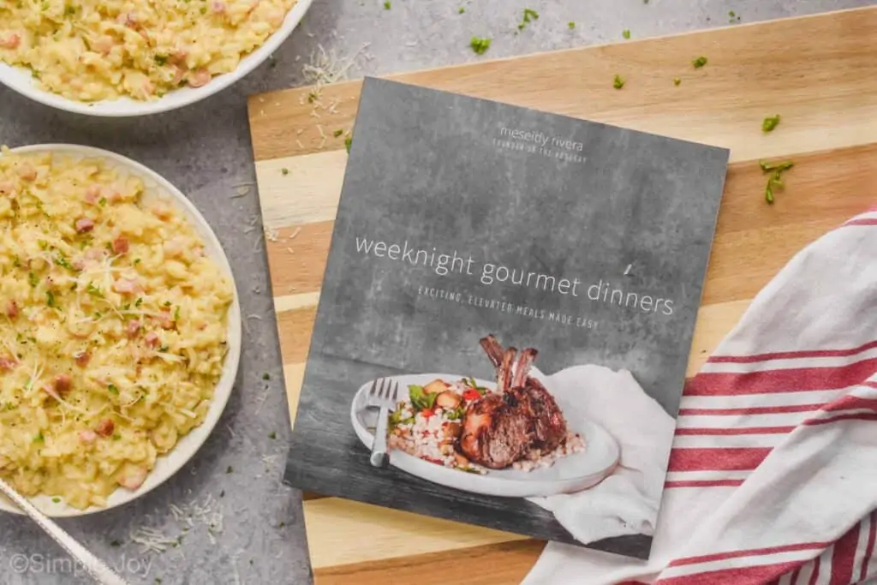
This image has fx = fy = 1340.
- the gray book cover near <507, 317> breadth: 20.9 cm
